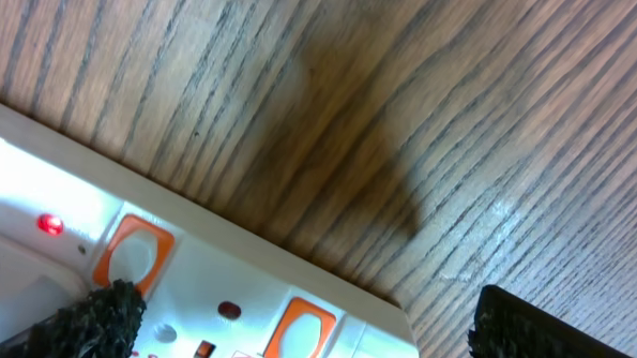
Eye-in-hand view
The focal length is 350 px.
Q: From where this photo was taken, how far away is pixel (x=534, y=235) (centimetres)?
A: 12.0 centimetres
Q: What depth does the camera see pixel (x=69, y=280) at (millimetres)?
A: 83 millimetres
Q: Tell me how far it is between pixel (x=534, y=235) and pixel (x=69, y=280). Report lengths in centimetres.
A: 14.0 centimetres
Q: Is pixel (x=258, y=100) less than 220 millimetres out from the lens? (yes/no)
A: yes
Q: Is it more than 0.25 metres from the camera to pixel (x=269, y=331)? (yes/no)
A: no
